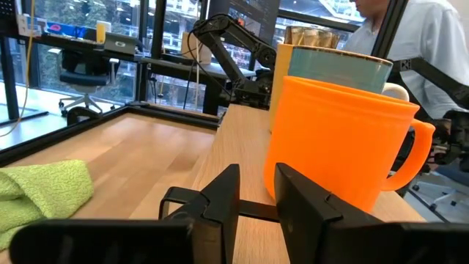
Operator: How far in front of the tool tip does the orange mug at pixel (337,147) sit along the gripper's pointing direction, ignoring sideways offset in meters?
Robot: 0.043 m
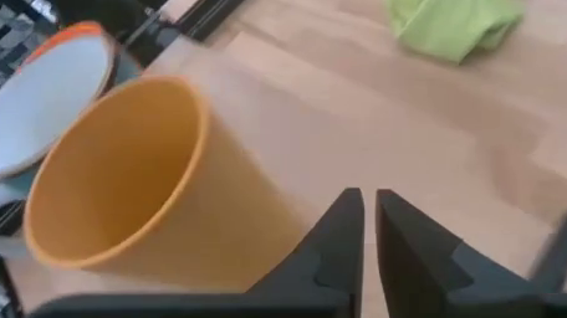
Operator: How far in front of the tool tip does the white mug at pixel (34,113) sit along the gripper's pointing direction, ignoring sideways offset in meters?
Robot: 0.109 m
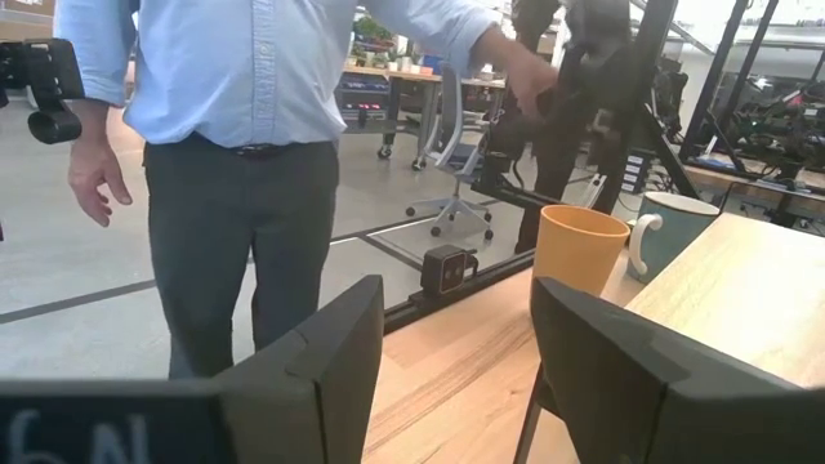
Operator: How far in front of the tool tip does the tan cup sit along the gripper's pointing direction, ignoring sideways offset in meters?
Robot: 0.262 m
